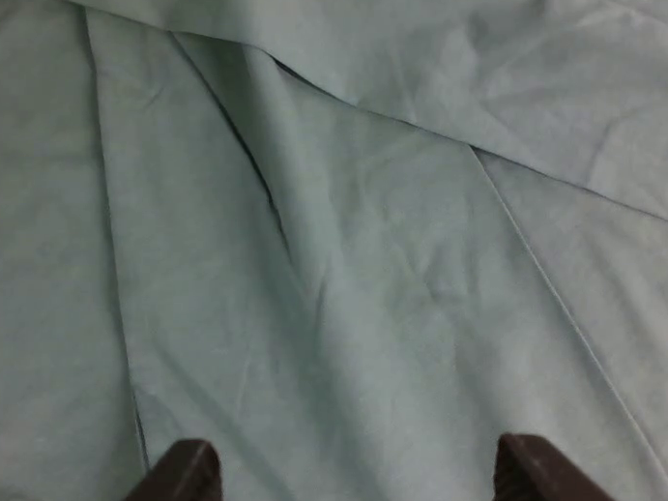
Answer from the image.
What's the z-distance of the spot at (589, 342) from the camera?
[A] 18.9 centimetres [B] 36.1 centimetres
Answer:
B
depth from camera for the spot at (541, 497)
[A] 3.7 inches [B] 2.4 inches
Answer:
A
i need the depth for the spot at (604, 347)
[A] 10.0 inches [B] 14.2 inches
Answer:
B
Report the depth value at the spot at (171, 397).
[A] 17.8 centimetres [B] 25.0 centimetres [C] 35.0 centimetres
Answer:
C
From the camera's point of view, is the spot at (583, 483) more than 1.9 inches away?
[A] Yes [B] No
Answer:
A
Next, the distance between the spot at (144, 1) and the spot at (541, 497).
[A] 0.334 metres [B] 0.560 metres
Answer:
A
